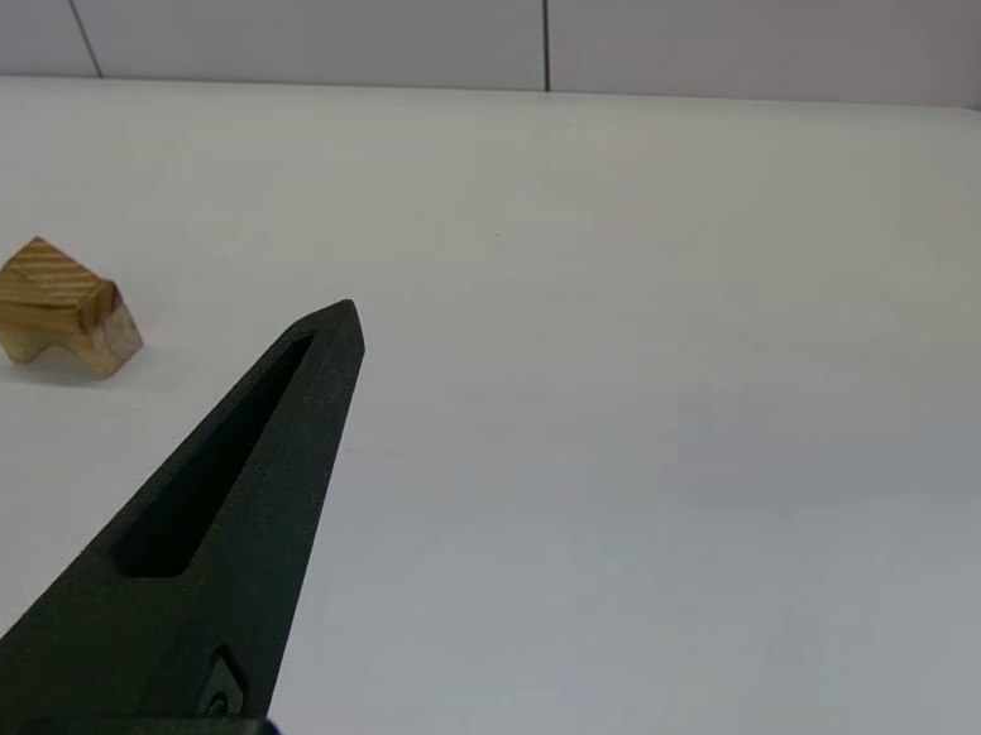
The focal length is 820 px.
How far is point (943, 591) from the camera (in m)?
0.31
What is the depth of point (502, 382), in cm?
41.1
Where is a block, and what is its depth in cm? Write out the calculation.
Pixel: (48, 303)
Edge pixels: (4, 264), (112, 372)
Size in the image = sqrt((112 - 4)**2 + (372 - 264)**2) = 153 px
Actual size ~ 7.5 cm
Distance from the camera = focal length * actual size / size in the image = 820 * 7.5 / 153 = 40.2 cm
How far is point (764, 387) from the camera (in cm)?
40.7
